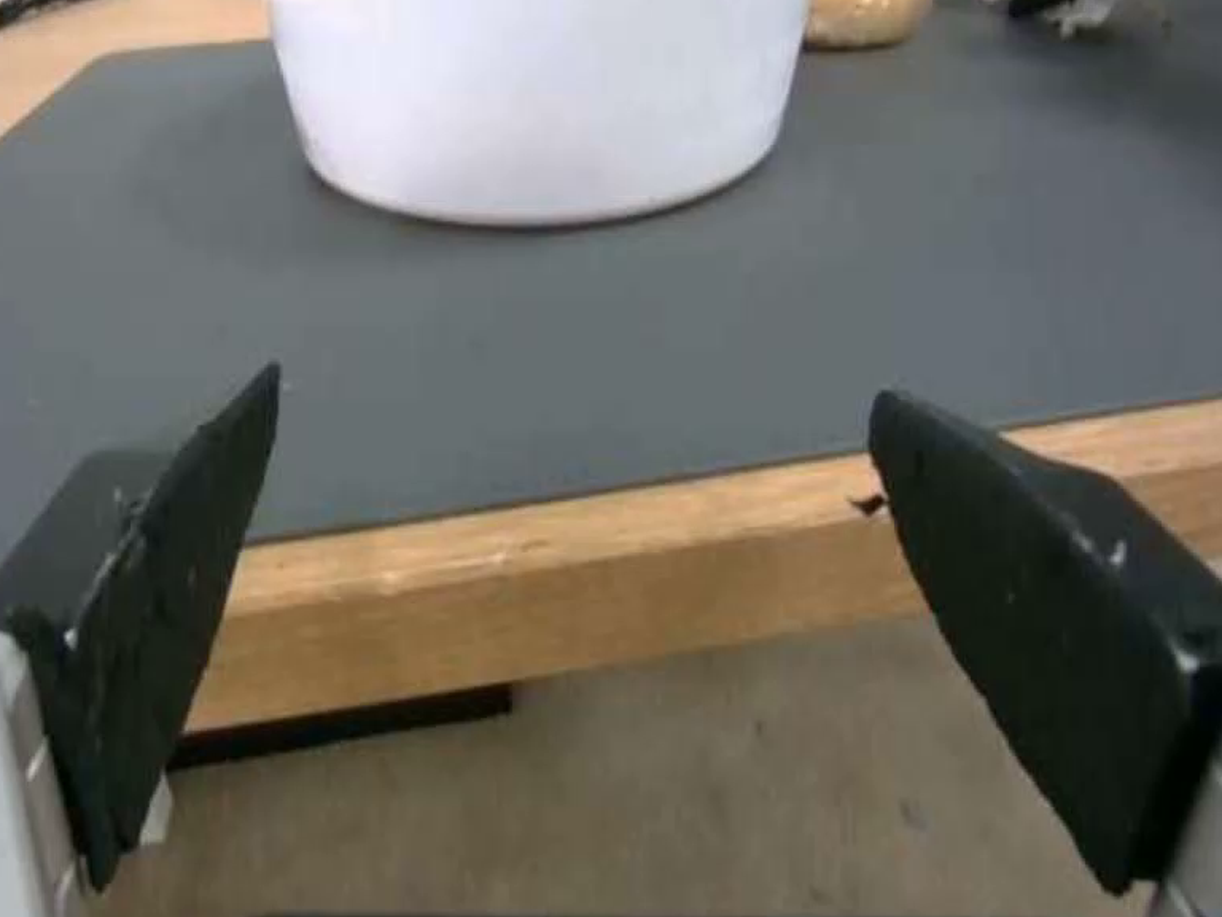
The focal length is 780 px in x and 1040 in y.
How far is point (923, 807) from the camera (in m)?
0.970
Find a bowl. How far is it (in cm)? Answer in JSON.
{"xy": [544, 15], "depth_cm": 21.1}
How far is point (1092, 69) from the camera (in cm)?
35.2
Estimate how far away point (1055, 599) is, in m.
0.087
